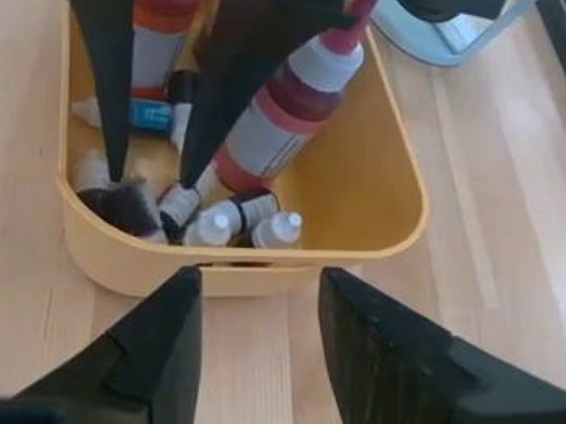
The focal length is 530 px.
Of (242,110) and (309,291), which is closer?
(242,110)

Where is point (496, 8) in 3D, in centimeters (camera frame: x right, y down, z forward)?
(6.6, -6.4, 17.8)

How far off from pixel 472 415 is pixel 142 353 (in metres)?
0.04

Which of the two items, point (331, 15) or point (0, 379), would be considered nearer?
point (331, 15)

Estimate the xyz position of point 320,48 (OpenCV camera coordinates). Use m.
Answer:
(0.014, -0.064, 0.213)

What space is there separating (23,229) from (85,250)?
5.6cm

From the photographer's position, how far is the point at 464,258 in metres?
0.34

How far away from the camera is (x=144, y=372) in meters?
0.06

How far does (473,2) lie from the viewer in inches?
6.86

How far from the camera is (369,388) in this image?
83mm

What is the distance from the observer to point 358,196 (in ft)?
0.83

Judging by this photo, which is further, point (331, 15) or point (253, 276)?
point (253, 276)

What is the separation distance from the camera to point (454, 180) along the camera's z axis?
1.222 feet

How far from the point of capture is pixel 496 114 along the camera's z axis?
0.43 m

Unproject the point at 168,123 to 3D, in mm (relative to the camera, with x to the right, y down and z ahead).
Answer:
(-59, -46, 268)

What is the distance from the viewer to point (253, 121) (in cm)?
24.5

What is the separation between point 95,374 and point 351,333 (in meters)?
0.04

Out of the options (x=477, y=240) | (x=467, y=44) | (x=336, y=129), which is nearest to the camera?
(x=336, y=129)

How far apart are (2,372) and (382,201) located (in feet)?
0.56

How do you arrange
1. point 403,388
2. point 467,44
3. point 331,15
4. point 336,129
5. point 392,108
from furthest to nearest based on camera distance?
point 467,44 → point 336,129 → point 392,108 → point 331,15 → point 403,388

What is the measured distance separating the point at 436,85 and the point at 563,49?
18.4cm

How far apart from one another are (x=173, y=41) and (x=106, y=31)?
3.48 inches

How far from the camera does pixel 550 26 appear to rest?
542mm
